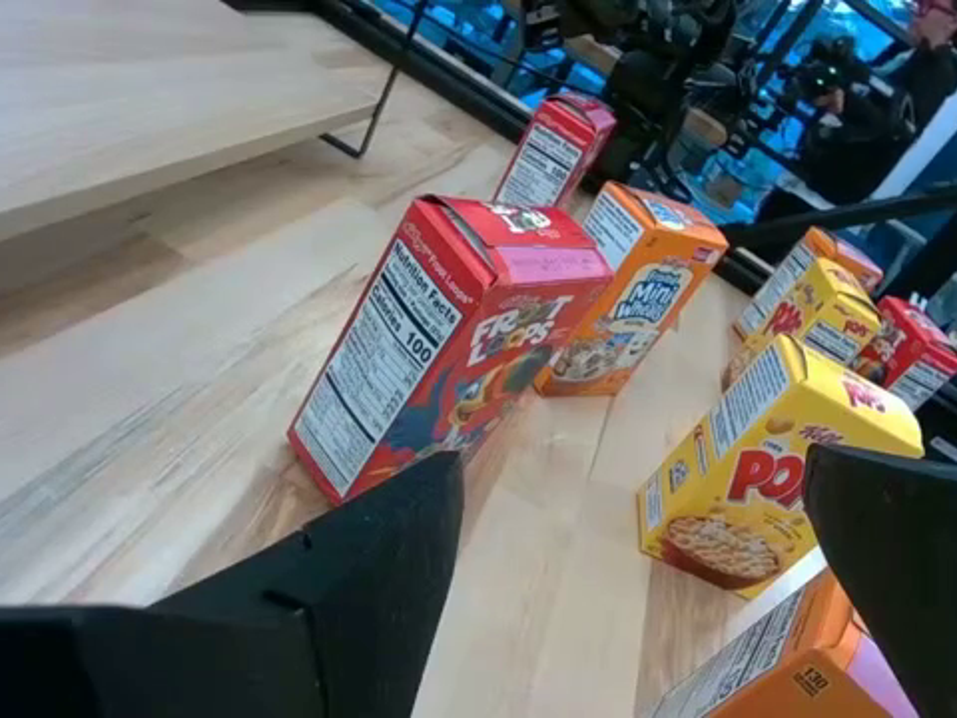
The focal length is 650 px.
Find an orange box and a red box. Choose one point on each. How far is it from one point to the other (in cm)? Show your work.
Orange box: at (802, 669), depth ≈ 15.9 cm
Red box: at (573, 122), depth ≈ 40.6 cm
Gap in the image plane ≈ 23.4 cm
Depth gap = 40.6 − 15.9 = 24.7 cm
Total distance = √(gap in the image plane² + depth gap²) = √(23.4² + 24.7²) = 34.0 cm
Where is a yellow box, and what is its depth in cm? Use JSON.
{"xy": [722, 525], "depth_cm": 31.6}
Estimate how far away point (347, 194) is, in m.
0.424
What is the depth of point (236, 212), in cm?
34.5
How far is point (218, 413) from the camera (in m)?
0.255
